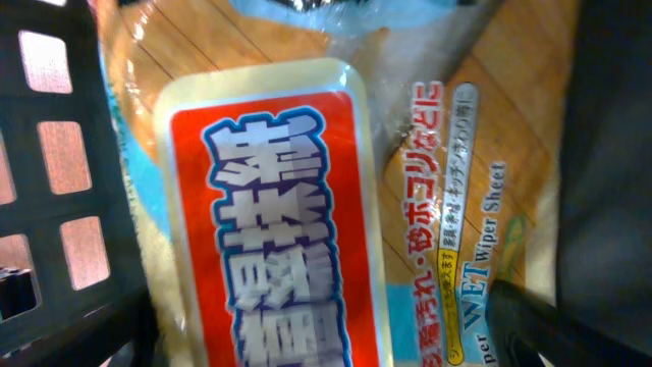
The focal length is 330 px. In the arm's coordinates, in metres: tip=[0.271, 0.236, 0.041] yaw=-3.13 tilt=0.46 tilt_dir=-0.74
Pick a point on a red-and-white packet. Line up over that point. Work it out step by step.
Red-and-white packet: at (271, 214)
Spot straight below the gripper: (324, 301)
Error right in the picture ~ -0.009 m
Error up in the picture ~ 0.028 m
Picture right, in the arm's axes = (cos(yaw), sin(yaw)) = (cos(-3.13), sin(-3.13)) = (-1.000, -0.012)
Picture up, in the arm's axes = (-sin(yaw), cos(yaw)) = (0.012, -1.000)
Move = error right * picture right + error up * picture up = -0.009 * (-1.000, -0.012) + 0.028 * (0.012, -1.000) = (0.009, -0.028) m
New position = tip + move = (0.271, 0.236) + (0.009, -0.028) = (0.280, 0.208) m
Distance to move = sqrt(0.009**2 + (-0.028)**2) = 0.029 m
Lined up before moving (within 0.02 m)? 0.029 >= 0.02, so no
